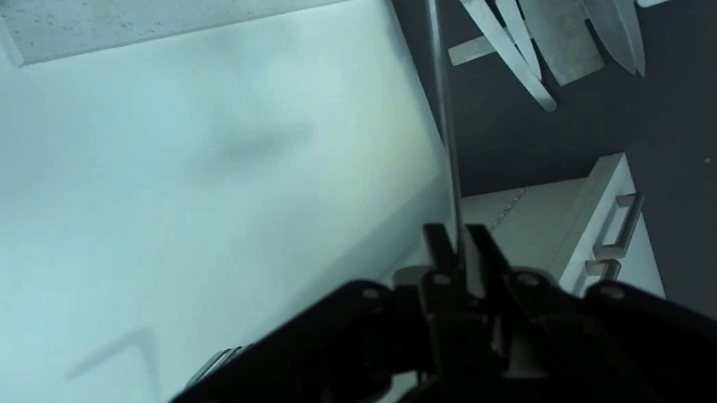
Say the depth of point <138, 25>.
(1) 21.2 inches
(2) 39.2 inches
1
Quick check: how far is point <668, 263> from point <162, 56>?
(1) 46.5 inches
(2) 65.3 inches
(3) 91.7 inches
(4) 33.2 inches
4
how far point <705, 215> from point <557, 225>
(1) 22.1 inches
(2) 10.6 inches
2
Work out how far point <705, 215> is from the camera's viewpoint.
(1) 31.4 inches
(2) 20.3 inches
1
